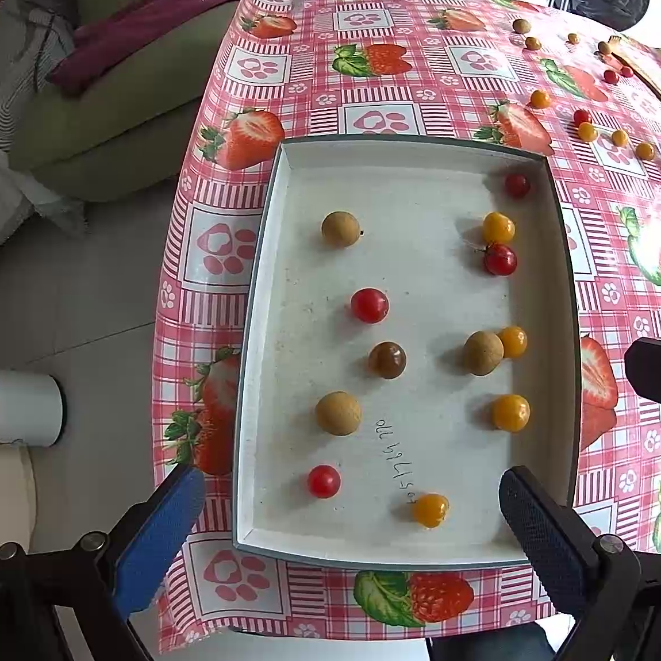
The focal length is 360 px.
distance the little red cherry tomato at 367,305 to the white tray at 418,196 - 10.6cm
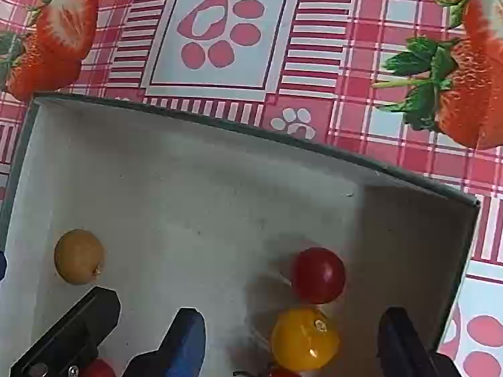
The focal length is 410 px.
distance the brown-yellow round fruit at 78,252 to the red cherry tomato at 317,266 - 11.1cm
